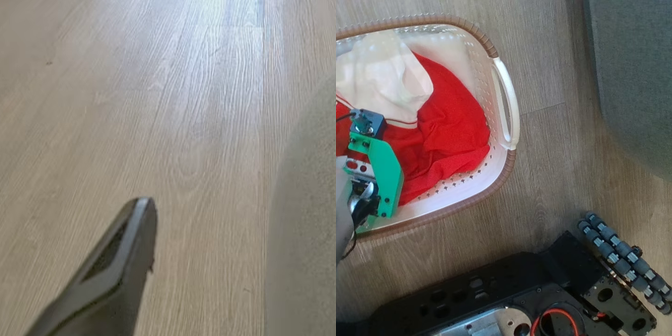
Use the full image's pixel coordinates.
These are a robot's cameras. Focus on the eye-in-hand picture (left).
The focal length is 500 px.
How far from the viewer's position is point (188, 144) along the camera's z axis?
0.775m

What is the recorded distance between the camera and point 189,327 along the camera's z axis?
538 millimetres

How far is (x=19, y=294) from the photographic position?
0.597 metres

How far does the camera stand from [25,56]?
3.386 ft

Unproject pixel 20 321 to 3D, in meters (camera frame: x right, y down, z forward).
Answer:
(-0.149, 0.158, 0.568)

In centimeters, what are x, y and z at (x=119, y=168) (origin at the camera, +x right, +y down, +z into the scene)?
(-6.7, -0.1, 74.7)

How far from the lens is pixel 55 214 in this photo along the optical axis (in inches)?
27.00

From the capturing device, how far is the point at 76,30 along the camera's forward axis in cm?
111.1

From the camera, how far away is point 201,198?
683 mm

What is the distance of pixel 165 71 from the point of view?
37.45 inches

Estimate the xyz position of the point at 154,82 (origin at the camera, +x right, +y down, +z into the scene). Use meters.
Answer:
(-0.022, -0.156, 0.924)

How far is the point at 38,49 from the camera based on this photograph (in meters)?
1.051
